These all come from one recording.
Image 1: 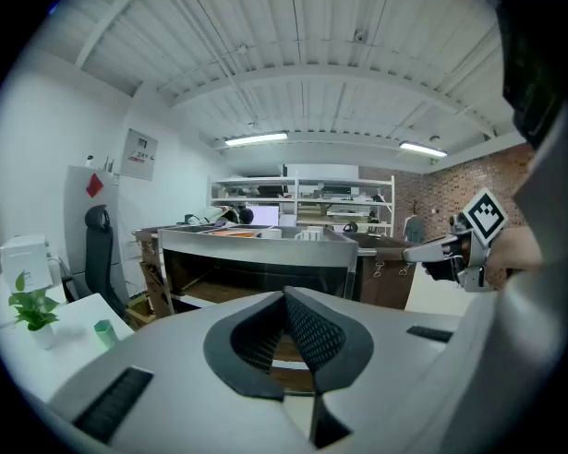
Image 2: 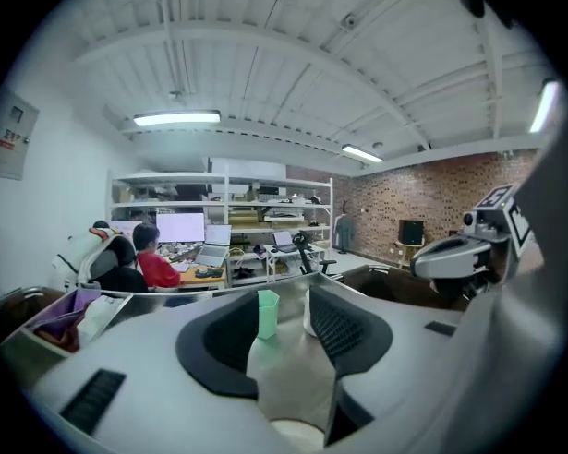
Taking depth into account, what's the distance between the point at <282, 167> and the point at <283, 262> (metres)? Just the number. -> 4.36
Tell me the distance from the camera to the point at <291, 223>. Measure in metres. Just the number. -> 2.30
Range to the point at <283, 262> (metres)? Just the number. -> 2.50
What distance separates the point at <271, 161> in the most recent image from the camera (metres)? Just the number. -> 2.77
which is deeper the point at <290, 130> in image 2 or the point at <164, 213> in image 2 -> point at <290, 130> in image 2
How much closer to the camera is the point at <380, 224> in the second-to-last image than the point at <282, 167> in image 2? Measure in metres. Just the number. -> 3.19
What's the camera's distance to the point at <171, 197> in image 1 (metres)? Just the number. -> 1.77
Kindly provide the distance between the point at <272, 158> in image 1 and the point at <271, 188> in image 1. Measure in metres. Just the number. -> 1.36
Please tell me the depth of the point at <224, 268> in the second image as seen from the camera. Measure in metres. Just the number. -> 1.25
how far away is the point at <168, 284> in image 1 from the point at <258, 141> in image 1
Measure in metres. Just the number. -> 3.35
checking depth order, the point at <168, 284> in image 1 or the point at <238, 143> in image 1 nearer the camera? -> point at <168, 284> in image 1
